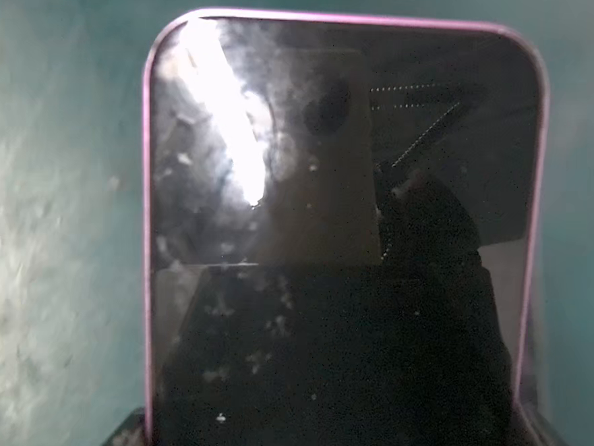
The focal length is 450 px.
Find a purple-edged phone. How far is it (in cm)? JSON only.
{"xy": [344, 142], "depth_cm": 7.8}
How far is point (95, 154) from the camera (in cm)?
18.4
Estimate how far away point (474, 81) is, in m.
0.081
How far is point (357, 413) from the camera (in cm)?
8.1
